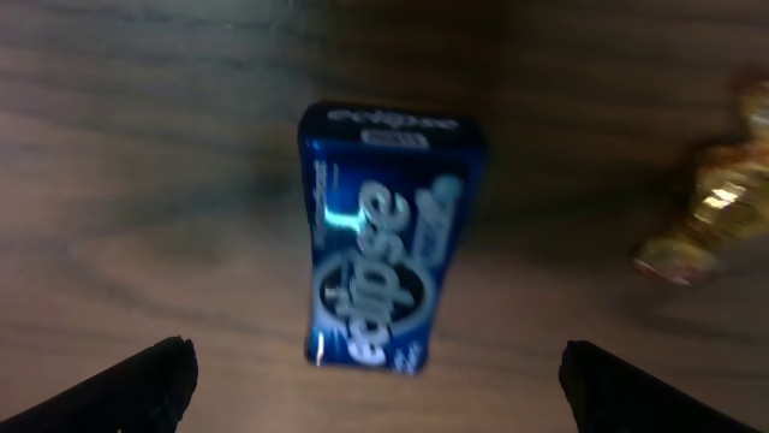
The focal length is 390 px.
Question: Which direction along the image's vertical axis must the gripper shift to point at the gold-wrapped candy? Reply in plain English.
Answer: Needs to go up.

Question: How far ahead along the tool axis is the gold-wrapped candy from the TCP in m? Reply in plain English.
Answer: 0.019 metres.

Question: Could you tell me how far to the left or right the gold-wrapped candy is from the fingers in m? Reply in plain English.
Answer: Close to 0.090 metres right.

